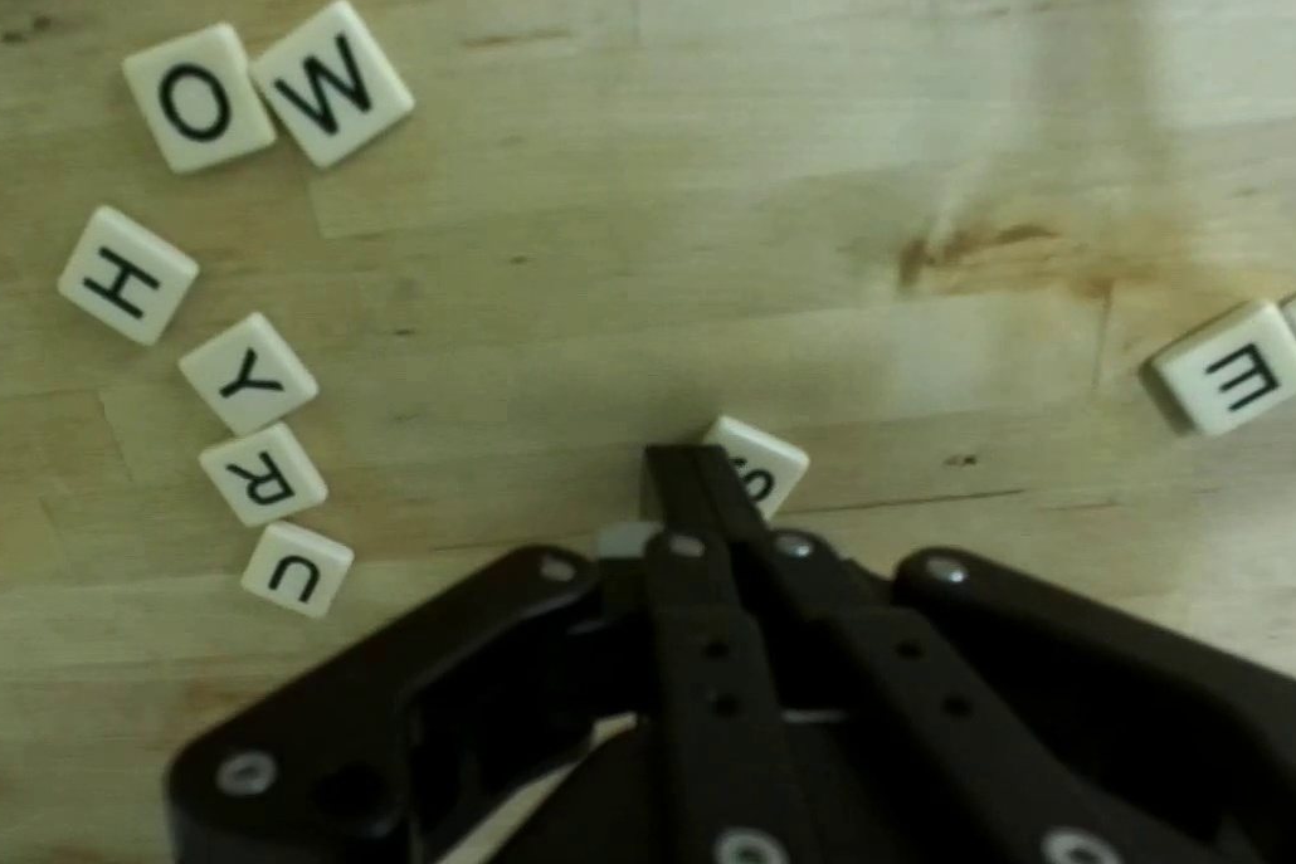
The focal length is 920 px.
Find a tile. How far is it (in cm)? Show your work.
Location: (325, 76)
Endpoints: (281, 120), (381, 50)
Size in the image = sqrt((381 - 281)^2 + (120 - 50)^2) = 122 px
Real size ≈ 1.9 cm
Depth = focal length * real size / size in the image = 920 * 1.9 / 122 = 14.3 cm
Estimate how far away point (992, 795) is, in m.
0.074
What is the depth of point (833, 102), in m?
0.141
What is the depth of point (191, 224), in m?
0.158
